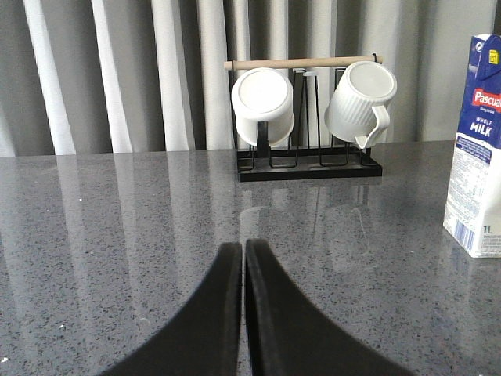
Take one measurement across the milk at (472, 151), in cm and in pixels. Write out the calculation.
True size ≈ 21.1 cm
Edges: (472, 37), (472, 256)
Size in pixels = 256 - 37 = 219 px
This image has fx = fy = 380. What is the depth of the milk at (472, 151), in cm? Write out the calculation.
Distance = focal length * true size / size in pixels = 380 * 21.1 / 219 = 36.6 cm
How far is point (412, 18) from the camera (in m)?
0.74
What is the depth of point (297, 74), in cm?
70.4
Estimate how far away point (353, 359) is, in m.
0.06
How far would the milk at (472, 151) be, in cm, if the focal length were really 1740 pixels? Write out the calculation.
Distance = focal length * true size / size in pixels = 1740 * 21.1 / 219 = 167.6 cm
